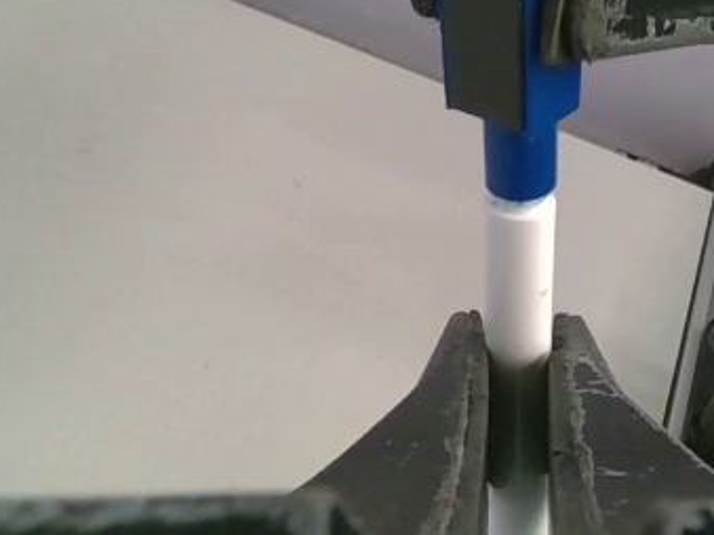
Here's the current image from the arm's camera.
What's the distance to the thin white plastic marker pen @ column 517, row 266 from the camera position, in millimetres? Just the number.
113
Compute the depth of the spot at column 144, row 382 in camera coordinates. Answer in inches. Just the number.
22.6
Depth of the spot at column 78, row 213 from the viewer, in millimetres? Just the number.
651
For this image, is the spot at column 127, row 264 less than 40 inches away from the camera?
yes
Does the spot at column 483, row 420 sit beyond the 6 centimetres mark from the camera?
yes
